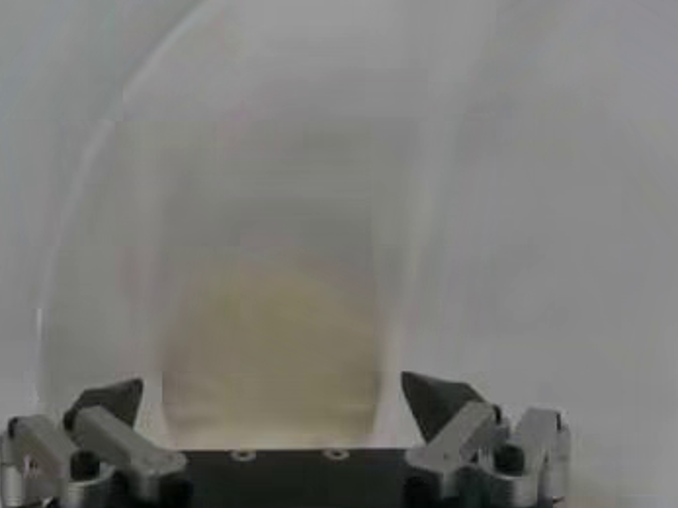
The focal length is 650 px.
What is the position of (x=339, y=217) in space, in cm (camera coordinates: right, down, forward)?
(-0.1, -1.3, 23.4)

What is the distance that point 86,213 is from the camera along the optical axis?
0.211m

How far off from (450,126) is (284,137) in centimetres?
5.9

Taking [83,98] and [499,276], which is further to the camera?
[499,276]

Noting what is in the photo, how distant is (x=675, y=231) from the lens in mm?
252

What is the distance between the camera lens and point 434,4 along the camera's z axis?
0.713ft

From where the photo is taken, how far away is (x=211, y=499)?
5.69 inches

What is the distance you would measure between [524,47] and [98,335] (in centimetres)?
17.8

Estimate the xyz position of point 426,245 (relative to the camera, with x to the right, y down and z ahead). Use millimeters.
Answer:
(31, -3, 241)

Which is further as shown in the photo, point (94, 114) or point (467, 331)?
point (467, 331)

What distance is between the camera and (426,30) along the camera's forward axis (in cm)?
22.0

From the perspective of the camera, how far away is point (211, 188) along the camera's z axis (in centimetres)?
22.1

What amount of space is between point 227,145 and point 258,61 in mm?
30

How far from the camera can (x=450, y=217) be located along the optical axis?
0.788ft

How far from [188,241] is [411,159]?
8.4 cm

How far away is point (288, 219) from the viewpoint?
230 mm

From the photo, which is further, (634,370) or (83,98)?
(634,370)

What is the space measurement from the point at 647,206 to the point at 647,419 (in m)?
0.081

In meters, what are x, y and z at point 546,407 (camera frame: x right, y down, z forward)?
(0.077, 0.058, 0.258)

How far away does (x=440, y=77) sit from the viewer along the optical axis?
0.744ft

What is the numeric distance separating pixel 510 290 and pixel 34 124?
18.4 cm
